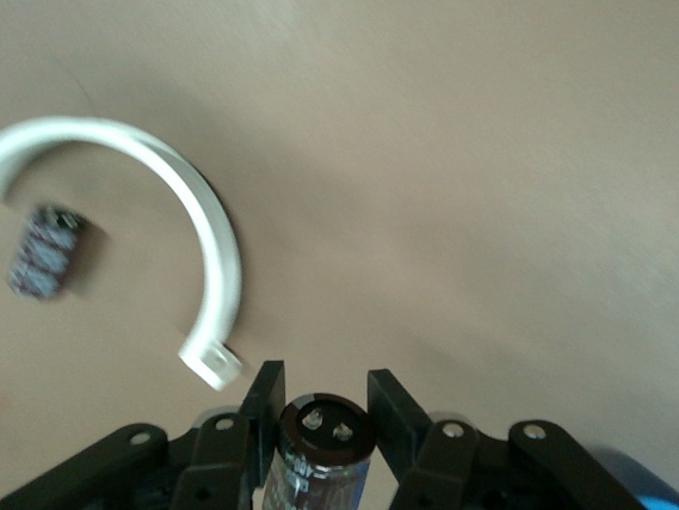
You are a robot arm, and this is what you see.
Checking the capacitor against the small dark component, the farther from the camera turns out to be the small dark component.
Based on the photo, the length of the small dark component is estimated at 0.052 meters.
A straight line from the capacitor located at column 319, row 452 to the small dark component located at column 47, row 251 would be 0.210 meters long.
